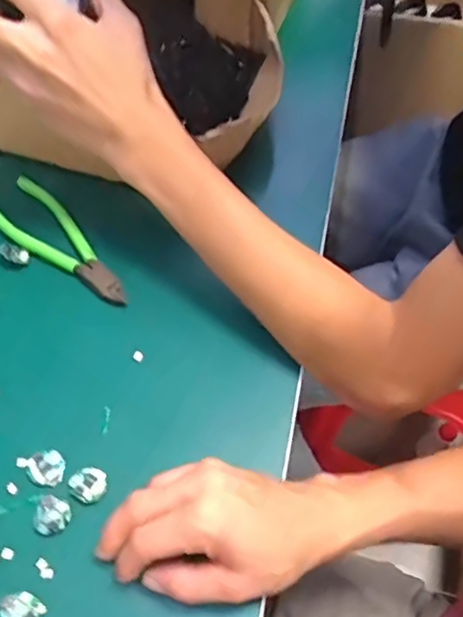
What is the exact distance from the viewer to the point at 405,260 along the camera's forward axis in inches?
27.36

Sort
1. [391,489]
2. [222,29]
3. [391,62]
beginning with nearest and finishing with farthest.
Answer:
1. [391,489]
2. [222,29]
3. [391,62]

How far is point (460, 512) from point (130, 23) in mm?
397

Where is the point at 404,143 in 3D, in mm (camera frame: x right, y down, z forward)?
(213, -192, 767)

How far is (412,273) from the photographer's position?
2.189ft

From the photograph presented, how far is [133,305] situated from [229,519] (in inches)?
8.19

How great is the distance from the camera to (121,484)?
403 mm

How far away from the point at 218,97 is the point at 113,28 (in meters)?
0.145

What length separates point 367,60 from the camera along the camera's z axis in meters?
0.774

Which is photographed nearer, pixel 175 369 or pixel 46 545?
pixel 46 545

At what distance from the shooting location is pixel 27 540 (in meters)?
0.379

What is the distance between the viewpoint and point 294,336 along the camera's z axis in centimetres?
44.9

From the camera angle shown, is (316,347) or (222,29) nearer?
(316,347)

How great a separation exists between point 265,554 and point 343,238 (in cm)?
51.7

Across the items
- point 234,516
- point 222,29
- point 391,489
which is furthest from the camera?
point 222,29

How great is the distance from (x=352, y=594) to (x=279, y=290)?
10.57 inches

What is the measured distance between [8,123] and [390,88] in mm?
463

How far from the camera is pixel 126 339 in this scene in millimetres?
467

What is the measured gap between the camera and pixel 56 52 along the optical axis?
416mm

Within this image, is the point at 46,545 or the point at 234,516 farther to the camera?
the point at 46,545

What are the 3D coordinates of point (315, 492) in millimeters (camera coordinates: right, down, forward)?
(54, 119, 363)

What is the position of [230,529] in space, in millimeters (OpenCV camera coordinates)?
(-1, 127, 324)

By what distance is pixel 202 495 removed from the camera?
32.9 centimetres
